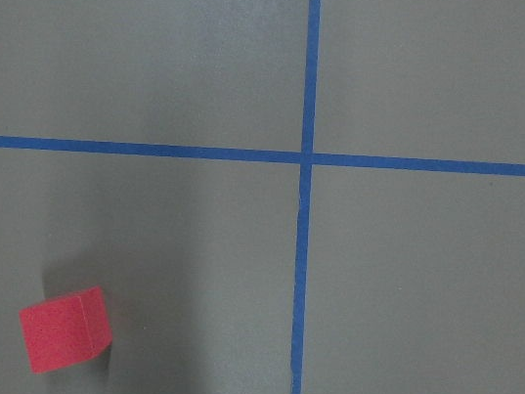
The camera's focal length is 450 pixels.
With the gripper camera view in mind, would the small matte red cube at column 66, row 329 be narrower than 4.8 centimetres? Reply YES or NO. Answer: NO
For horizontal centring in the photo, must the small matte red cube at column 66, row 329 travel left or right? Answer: right
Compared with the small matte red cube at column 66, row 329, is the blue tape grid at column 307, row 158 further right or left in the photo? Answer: right
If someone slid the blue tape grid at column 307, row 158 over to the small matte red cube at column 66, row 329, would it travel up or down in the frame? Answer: down
